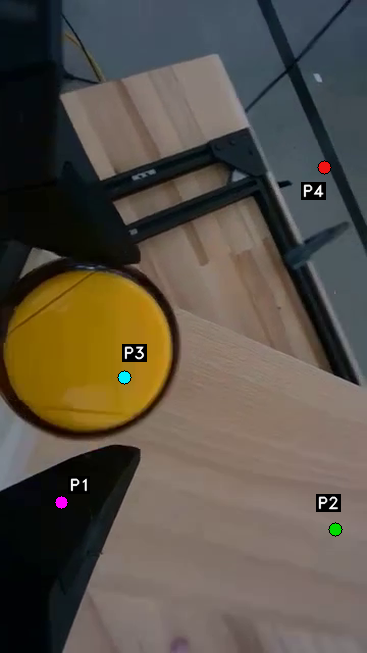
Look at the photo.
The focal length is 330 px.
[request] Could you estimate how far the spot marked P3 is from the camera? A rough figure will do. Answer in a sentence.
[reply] The distance between the camera and the spot marked P3 comes out to 4 in.
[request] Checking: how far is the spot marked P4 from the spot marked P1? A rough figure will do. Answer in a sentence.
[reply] The distance separating the spot marked P4 and the spot marked P1 is roughly 66 in.
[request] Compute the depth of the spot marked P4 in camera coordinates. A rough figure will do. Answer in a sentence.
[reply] From where the picture was taken, the spot marked P4 is about 57 in away.
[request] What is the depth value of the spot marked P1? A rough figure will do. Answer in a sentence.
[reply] The distance from the camera to the spot marked P1 is 3 in.
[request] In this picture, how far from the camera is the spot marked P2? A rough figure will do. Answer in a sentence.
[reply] The estimated depth of the spot marked P2 from the camera is 10 in.
